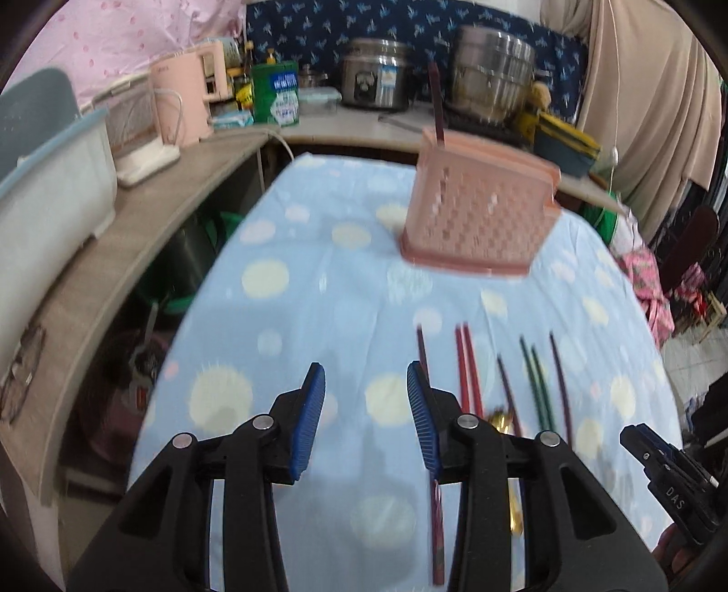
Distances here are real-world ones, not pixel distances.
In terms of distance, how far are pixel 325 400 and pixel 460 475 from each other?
165 mm

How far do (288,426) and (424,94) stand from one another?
4.149 ft

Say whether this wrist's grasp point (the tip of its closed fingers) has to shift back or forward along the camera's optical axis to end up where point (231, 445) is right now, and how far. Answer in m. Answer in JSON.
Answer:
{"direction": "back", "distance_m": 0.068}

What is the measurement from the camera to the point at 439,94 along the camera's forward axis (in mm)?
176

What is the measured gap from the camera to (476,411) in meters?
0.214

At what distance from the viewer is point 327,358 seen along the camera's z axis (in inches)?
9.38

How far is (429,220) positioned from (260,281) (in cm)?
18.9

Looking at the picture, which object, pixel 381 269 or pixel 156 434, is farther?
pixel 381 269

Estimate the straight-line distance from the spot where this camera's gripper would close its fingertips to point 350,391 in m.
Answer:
0.101

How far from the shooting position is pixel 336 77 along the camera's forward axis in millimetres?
863

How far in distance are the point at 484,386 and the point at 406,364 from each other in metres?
0.077

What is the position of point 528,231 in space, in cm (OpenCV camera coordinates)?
(19.2, -7.5, 28.1)

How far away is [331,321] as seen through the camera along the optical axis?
26.3 centimetres

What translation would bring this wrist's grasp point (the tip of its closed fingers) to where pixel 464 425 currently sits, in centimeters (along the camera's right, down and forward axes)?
(2.9, 0.3, -5.9)

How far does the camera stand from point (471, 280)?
31.5 cm

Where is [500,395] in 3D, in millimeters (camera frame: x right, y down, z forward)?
(126, 93, 225)

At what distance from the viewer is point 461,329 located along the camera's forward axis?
0.269m

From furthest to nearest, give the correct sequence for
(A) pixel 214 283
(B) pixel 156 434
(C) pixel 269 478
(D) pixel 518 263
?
(D) pixel 518 263 → (A) pixel 214 283 → (B) pixel 156 434 → (C) pixel 269 478

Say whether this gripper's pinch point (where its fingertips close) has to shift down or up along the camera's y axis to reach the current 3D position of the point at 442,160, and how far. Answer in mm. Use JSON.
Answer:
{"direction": "up", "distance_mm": 158}

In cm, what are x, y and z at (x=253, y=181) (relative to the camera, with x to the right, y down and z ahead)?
(-28.4, -29.4, 63.6)

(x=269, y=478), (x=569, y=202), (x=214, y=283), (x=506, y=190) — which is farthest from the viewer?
(x=569, y=202)

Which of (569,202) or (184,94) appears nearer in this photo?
(184,94)

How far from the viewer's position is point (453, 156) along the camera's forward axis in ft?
0.724

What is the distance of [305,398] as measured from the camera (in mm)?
90

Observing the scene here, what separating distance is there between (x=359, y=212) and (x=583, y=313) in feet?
1.143

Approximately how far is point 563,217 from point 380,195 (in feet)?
1.370

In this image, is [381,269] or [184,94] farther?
[184,94]
